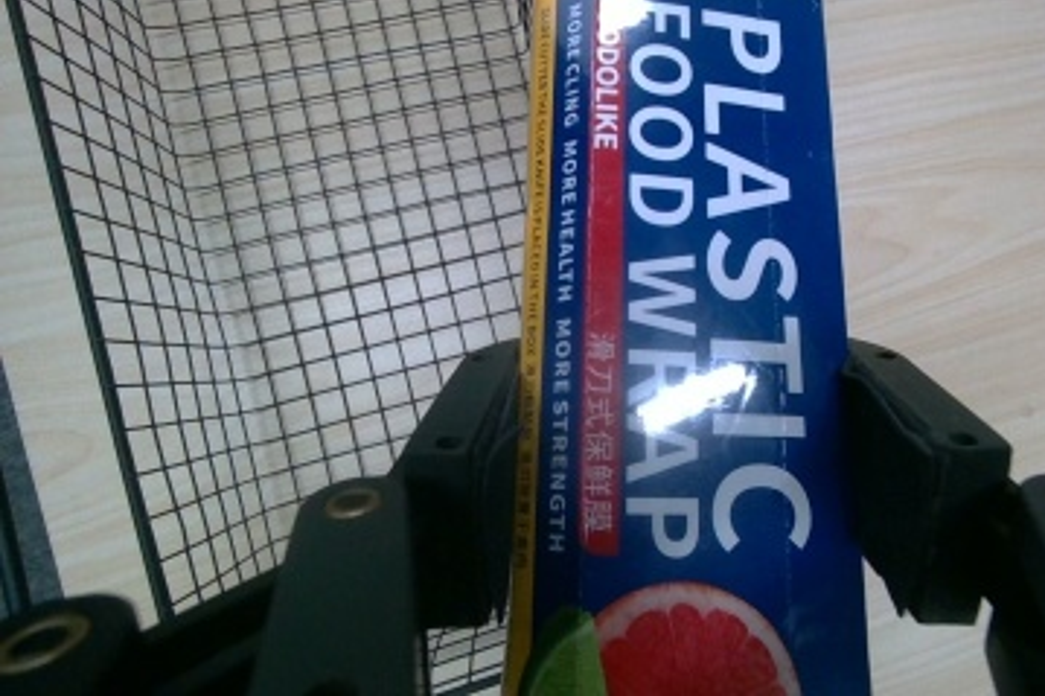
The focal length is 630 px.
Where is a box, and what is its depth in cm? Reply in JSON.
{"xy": [688, 560], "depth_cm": 8.2}
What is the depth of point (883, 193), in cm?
28.8
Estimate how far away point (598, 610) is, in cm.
7.9
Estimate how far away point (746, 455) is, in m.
0.09
